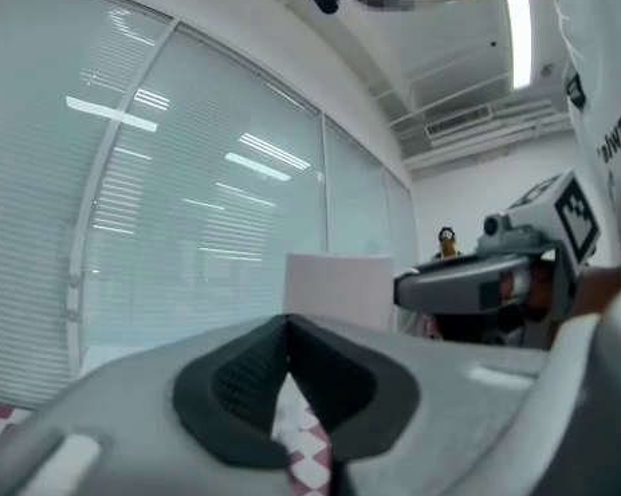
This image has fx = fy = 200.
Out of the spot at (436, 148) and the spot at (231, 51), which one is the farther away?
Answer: spot at (436, 148)
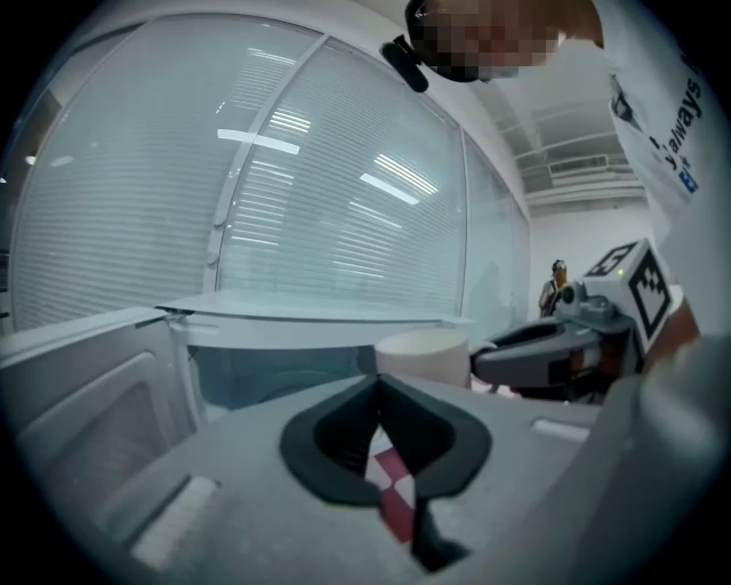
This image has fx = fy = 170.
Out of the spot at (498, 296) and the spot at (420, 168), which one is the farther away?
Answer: spot at (498, 296)
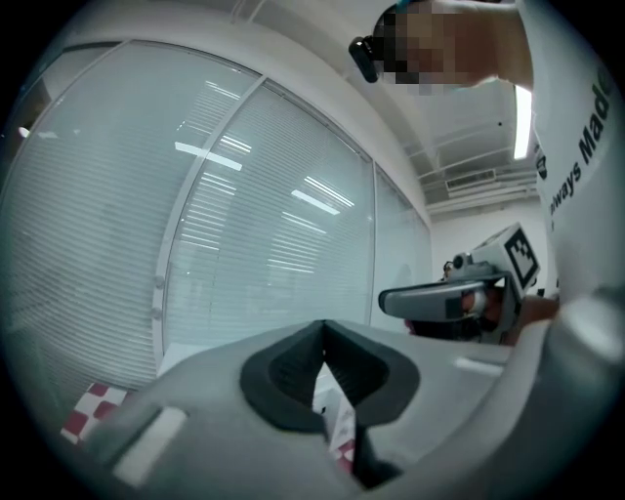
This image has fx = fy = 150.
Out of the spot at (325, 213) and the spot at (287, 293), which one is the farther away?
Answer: spot at (325, 213)
